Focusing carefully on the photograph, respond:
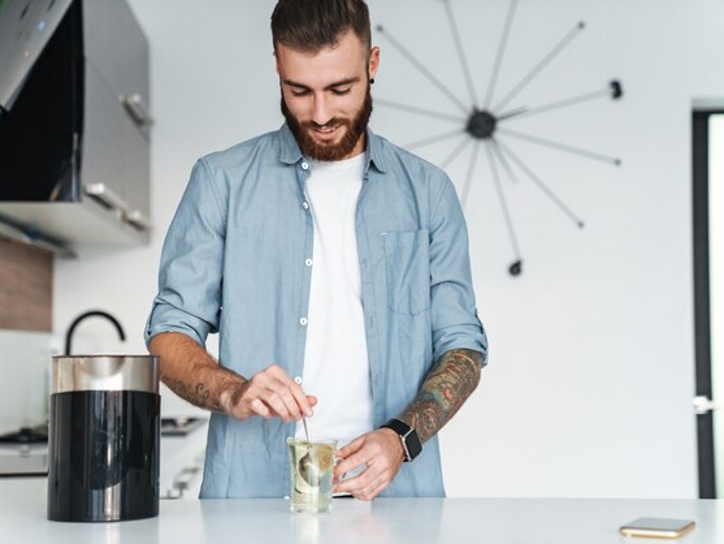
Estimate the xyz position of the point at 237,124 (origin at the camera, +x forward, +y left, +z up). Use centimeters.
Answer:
(392, 46, 54)

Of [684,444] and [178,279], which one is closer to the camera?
[178,279]

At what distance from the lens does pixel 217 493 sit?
5.83 ft

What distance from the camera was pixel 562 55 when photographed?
13.0 ft

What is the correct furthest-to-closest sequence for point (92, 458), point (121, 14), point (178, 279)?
1. point (121, 14)
2. point (178, 279)
3. point (92, 458)

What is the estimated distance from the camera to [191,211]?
6.12 feet

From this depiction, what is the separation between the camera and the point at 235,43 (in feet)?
12.9

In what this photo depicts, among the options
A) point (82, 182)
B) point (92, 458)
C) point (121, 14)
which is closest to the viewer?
point (92, 458)

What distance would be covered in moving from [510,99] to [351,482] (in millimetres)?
2714

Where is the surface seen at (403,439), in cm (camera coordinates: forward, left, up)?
(165, -6, -26)

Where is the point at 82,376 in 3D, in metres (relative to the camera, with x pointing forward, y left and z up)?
(1.37, 0.36, -0.13)

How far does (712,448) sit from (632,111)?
4.23 ft

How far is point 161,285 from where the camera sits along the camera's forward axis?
184cm

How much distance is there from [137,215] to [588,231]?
1626 millimetres

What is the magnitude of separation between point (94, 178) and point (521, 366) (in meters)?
1.72

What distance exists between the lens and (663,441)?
3873mm

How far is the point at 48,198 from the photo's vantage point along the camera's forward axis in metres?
2.79

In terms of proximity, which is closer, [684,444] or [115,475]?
[115,475]

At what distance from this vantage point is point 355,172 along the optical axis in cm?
197

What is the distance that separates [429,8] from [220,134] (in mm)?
902

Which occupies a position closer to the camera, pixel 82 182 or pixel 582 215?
pixel 82 182

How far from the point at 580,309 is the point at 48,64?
2.06 metres

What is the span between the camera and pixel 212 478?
1788 millimetres
